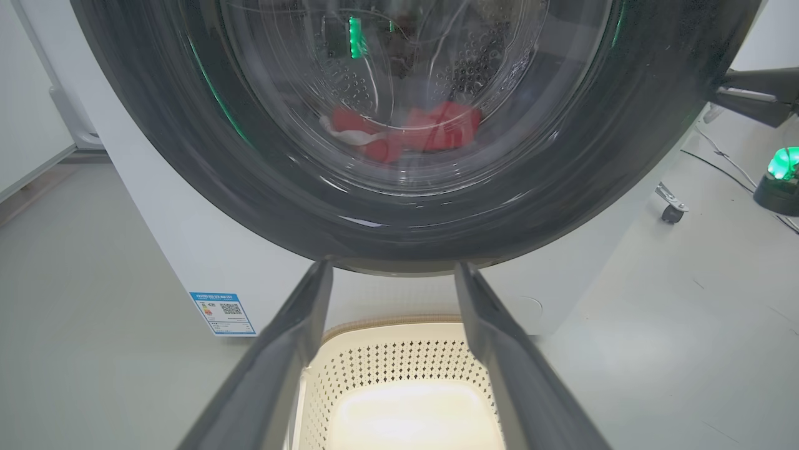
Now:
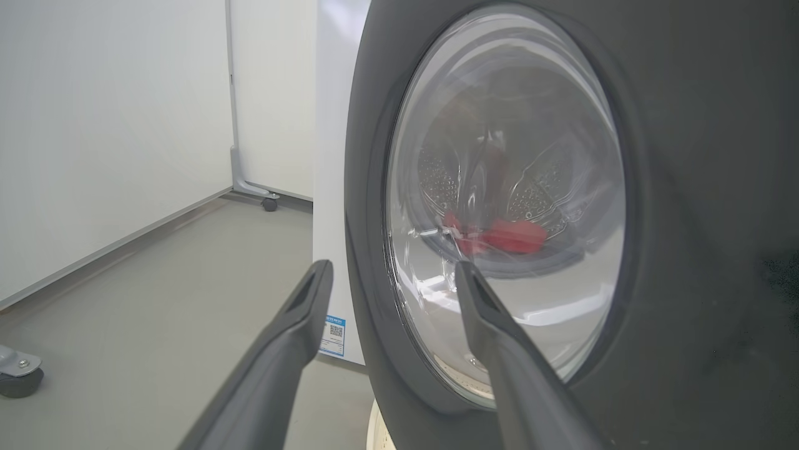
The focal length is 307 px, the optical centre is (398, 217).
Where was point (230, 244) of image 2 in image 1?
[89, 220]
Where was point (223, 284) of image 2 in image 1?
[85, 276]
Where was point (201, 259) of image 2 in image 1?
[50, 249]
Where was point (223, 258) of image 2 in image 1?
[80, 241]
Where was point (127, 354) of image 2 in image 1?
out of view
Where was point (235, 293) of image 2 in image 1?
[102, 284]
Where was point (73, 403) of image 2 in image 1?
out of view
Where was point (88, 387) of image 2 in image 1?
out of view
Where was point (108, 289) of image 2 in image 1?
out of view
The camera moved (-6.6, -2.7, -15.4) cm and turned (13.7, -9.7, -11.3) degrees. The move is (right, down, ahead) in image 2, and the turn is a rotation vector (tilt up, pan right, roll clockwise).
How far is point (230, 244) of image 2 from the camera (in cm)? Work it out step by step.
In image 1: (89, 220)
Lens distortion: too large to triangulate
Depth by eye ≈ 88.5 cm
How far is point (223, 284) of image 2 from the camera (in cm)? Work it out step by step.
In image 1: (85, 276)
Lens distortion: too large to triangulate
Depth by eye ≈ 74.3 cm
